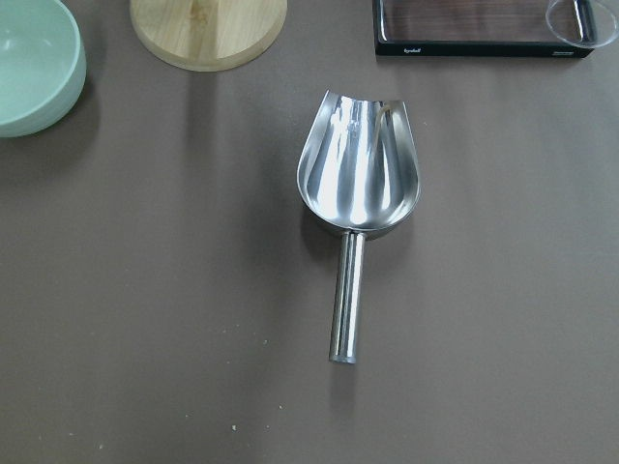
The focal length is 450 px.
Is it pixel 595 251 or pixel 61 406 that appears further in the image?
pixel 595 251

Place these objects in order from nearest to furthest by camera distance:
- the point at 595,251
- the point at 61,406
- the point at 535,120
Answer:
the point at 61,406 → the point at 595,251 → the point at 535,120

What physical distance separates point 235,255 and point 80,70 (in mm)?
197

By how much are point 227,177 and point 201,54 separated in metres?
0.12

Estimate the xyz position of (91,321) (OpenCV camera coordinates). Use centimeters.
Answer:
(-17.1, 7.1, 34.8)

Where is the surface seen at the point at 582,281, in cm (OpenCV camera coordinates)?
(22.4, 4.2, 36.7)

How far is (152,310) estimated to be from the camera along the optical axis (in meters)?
0.35

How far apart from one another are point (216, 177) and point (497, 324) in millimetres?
261

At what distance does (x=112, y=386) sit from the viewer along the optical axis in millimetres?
335

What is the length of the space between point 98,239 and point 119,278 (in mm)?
39

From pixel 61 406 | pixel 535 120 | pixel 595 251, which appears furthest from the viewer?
pixel 535 120

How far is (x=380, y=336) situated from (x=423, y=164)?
15.4 cm

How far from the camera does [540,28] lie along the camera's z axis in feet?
1.38

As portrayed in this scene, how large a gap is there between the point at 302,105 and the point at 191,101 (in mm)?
101

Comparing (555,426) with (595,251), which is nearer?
(555,426)

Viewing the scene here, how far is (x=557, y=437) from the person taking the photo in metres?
0.33

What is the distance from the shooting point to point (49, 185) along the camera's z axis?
378 mm

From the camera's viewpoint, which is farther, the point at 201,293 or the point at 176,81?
the point at 176,81

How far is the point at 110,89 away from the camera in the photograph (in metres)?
0.41

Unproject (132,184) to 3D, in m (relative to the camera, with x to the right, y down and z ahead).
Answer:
(-0.152, -0.040, 0.381)

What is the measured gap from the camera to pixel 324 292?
359mm

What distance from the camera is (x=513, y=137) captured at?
0.40 meters

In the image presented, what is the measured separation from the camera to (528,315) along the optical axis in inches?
14.10
